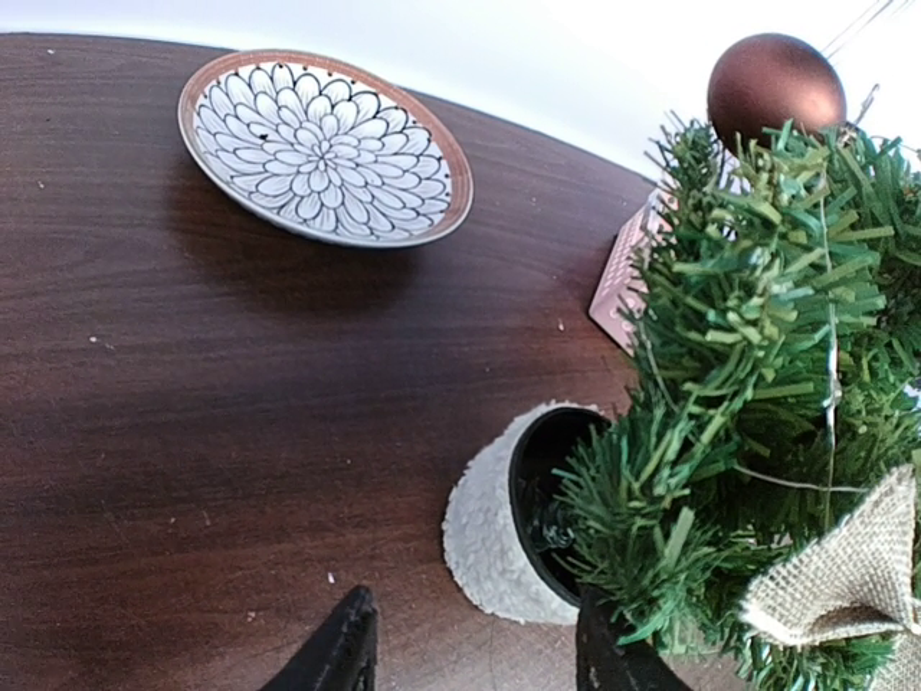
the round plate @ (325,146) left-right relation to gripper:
Left.
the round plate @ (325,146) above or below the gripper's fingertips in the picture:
Above.
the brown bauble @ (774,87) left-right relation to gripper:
Right.
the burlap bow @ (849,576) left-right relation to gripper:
Right.
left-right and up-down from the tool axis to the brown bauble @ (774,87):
Right: 87 mm; up: 115 mm.
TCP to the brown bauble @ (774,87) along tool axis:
69 mm.
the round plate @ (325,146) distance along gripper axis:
278 mm.
